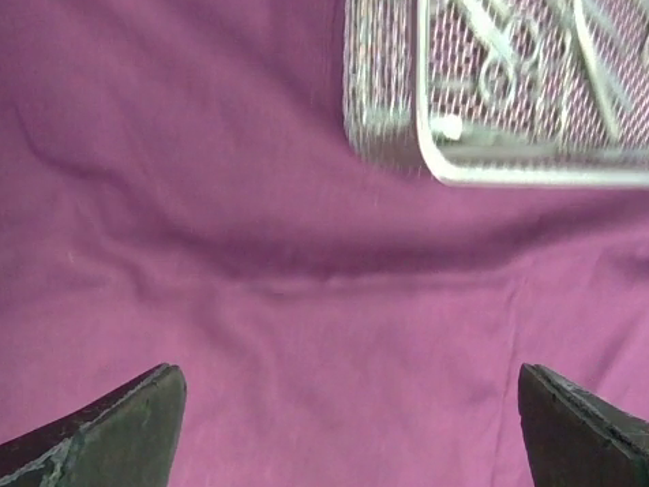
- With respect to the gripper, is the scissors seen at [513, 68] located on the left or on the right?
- right
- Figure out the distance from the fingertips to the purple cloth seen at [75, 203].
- 14.5 cm
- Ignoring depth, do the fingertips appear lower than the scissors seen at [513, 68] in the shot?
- yes
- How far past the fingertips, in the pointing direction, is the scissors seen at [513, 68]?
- 22.7 cm
